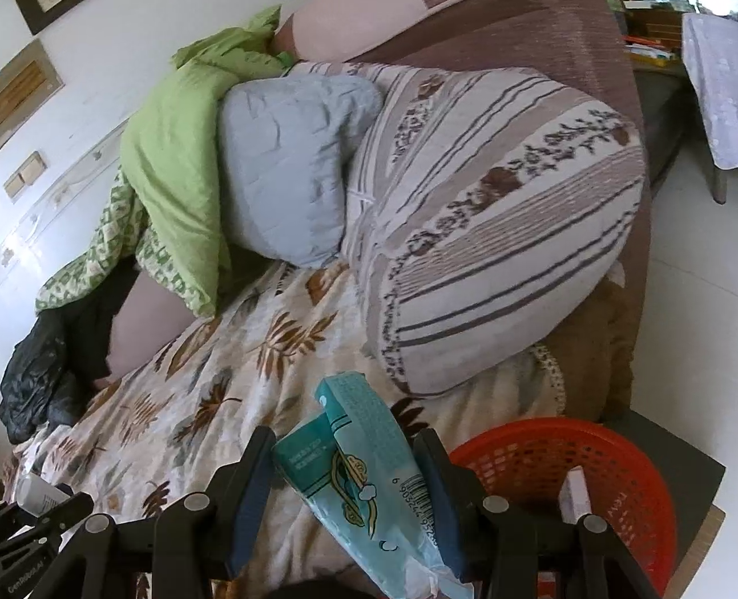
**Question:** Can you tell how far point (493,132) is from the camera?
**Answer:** 25.8cm

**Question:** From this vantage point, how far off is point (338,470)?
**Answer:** 9.4cm

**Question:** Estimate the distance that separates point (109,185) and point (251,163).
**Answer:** 66.1cm

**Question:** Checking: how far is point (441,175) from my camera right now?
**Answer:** 29.2cm

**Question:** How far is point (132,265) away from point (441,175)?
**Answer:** 84.5cm

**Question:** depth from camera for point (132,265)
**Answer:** 78.0cm

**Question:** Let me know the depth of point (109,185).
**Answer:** 83.6cm

